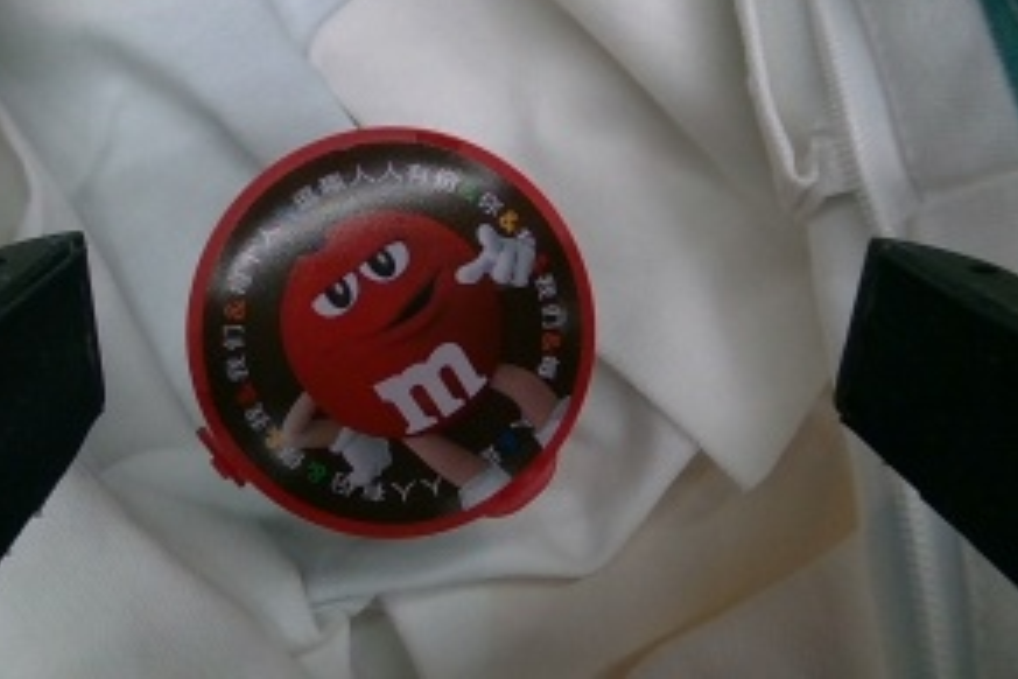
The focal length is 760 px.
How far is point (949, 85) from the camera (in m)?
0.124
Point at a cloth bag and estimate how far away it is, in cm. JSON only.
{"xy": [22, 33], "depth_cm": 18.7}
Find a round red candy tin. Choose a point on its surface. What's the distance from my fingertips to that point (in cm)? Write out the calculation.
Where the fingertips would meet: pixel (484, 272), depth ≈ 11.2 cm
Round red candy tin: pixel (393, 344), depth ≈ 11.6 cm
Forward = object depth - fingertip depth = 11.6 - 11.2 = 0.4 cm
Right of the fingertips ≈ -1.3 cm
Down from the fingertips ≈ 1.1 cm
Straight-line distance = √(forward² + right² + down²) = √(0.4² + (-1.3)² + 1.1²) = 1.7 cm
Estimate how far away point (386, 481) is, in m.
0.116
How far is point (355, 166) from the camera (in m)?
0.119
